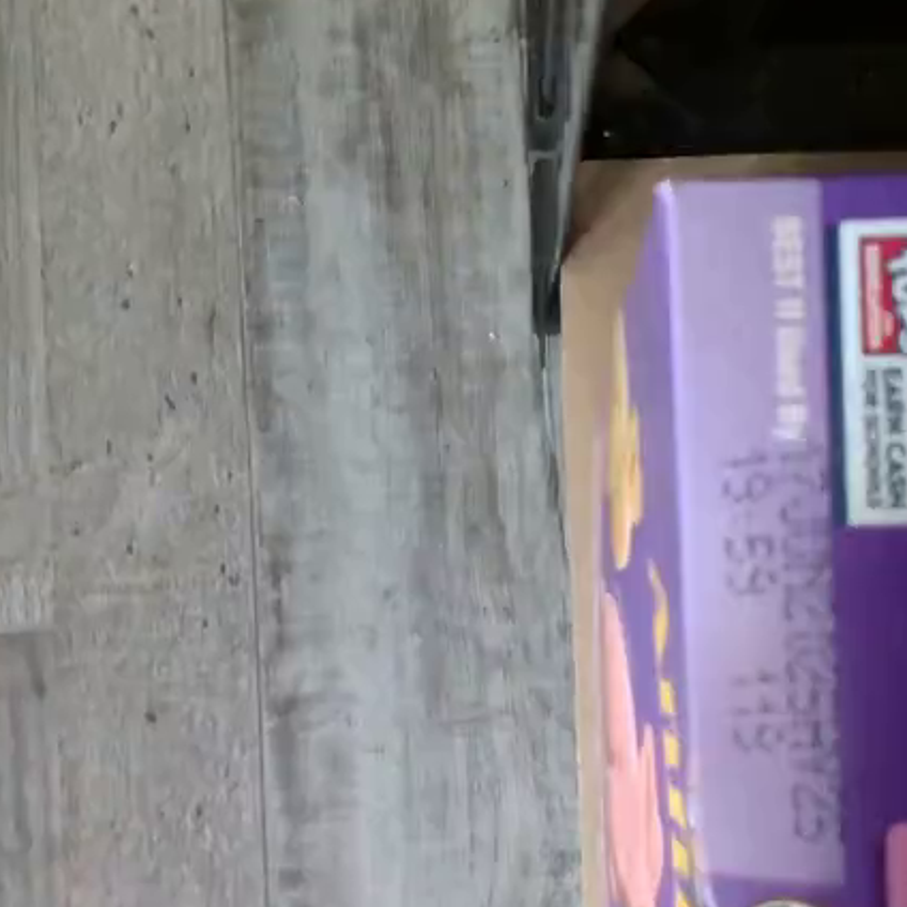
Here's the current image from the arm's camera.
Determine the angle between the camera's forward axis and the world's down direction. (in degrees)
3
